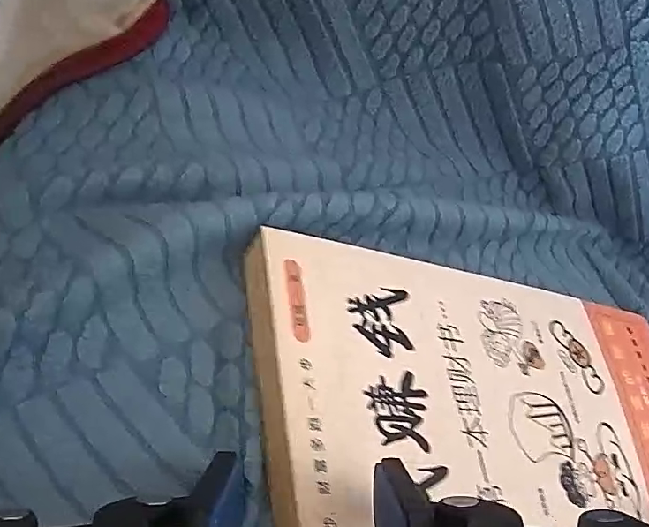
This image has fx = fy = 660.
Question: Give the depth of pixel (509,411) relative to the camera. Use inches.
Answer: Approx. 8.5 in

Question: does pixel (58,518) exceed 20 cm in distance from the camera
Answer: No

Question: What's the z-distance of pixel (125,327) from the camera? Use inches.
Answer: Approx. 6.9 in

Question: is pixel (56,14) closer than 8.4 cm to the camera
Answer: No

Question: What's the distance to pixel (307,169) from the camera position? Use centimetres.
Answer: Approx. 24.8 cm

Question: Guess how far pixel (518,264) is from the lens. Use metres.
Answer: Approx. 0.286 m

